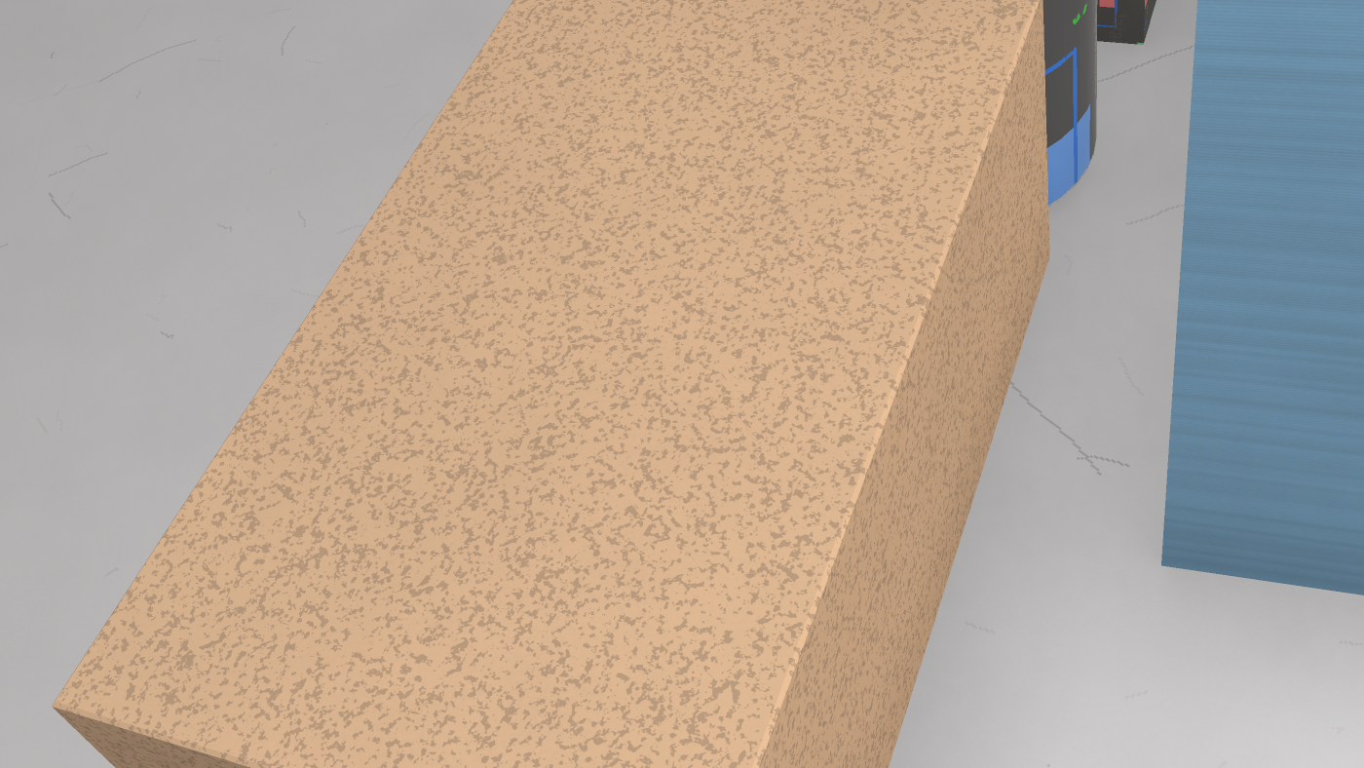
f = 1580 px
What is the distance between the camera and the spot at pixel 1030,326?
I'd say 16.3 inches.
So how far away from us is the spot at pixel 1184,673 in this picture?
About 13.5 inches from the camera.
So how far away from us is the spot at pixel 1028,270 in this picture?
I'd estimate 15.8 inches.
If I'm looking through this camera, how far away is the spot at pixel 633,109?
Maybe 14.2 inches.
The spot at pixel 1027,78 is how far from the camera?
That's 14.2 inches.
